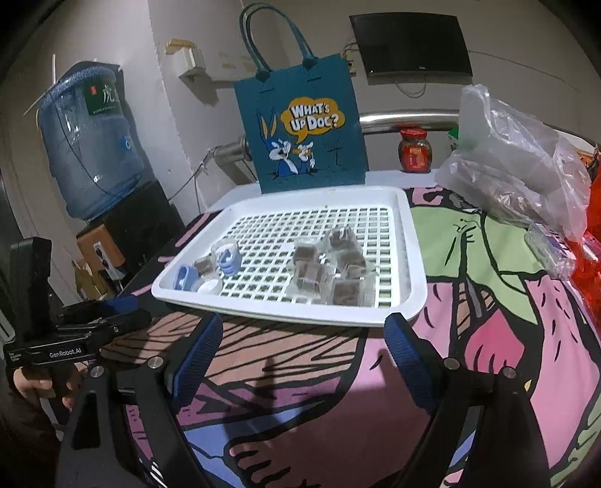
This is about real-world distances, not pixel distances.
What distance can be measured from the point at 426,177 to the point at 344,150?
0.650ft

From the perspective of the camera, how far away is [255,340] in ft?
0.684

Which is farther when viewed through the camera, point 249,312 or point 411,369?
point 249,312

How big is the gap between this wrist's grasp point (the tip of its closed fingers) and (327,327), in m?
0.084

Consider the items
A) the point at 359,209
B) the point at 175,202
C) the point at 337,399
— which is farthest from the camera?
the point at 175,202

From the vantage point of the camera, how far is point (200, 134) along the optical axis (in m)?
0.559

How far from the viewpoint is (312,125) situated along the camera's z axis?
0.454m

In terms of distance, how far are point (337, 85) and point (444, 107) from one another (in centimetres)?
134.6

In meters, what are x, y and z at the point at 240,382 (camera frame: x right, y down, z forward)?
(-0.053, 0.113, 0.172)

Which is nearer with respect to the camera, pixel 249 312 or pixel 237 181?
pixel 249 312

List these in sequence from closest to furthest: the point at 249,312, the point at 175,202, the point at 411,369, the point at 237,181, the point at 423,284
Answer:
the point at 411,369 < the point at 423,284 < the point at 249,312 < the point at 175,202 < the point at 237,181

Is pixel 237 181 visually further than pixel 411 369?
Yes

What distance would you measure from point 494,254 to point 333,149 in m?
0.383

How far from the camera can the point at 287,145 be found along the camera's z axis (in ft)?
1.620

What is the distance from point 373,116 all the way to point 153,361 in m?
0.609

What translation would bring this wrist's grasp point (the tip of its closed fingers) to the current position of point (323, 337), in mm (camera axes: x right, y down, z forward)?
(18, 40, 66)

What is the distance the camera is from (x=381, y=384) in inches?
5.73

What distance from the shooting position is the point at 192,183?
571mm

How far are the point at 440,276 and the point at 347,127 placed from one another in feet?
1.186

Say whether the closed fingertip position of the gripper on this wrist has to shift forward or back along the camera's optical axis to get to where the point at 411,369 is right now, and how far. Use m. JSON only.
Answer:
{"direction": "back", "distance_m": 0.052}

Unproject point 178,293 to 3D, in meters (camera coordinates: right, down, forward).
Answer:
(-0.141, 0.048, 0.233)

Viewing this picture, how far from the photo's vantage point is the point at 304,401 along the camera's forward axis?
14.9 cm

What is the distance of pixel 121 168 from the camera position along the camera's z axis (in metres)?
0.400

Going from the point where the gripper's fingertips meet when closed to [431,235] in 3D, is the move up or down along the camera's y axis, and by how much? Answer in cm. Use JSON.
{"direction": "up", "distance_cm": 5.9}

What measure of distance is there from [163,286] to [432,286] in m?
0.325

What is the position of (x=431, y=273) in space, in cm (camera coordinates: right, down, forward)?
(14.0, 2.3, 22.1)

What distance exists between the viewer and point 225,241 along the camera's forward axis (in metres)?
0.352
